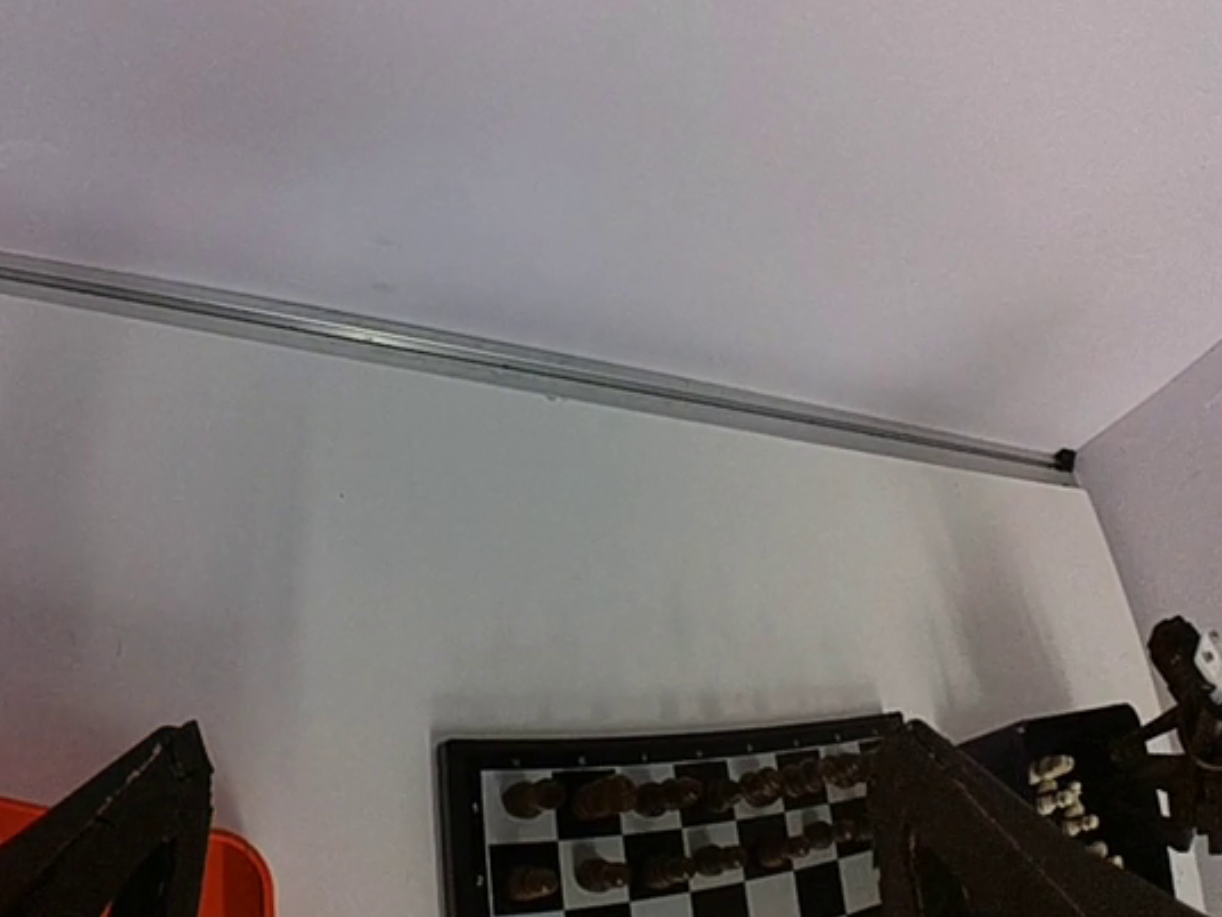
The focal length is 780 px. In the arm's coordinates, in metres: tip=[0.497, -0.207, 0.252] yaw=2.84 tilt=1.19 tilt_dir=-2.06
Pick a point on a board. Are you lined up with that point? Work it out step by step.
Board: pixel (808, 899)
Where the gripper would land, going straight down: (286, 861)
Gap right in the picture ≈ 0.247 m
Gap up in the picture ≈ -0.014 m
Picture right, in the arm's axes = (cos(yaw), sin(yaw)) = (cos(2.84), sin(2.84)) = (-0.955, 0.297)
Picture up, in the arm's axes = (-sin(yaw), cos(yaw)) = (-0.297, -0.955)
Move = gap right × picture right + gap up × picture up = 0.247 × (-0.955, 0.297) + (-0.014) × (-0.297, -0.955) = (-0.232, 0.087) m
Goal = tip + move = (0.497, -0.207) + (-0.232, 0.087) = (0.265, -0.120) m
Distance to move = √((-0.232)² + 0.087²) = 0.248 m
Lined up (within 0.02 m)? 0.248 ≥ 0.02, so no
